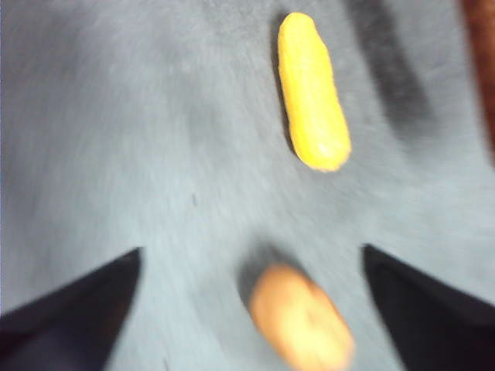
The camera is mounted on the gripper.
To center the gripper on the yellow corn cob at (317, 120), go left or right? right
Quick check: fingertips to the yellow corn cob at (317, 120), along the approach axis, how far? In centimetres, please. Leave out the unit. 16.9
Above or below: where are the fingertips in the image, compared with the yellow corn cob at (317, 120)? below
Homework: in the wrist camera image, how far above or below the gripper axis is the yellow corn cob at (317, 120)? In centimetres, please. up: 2.2
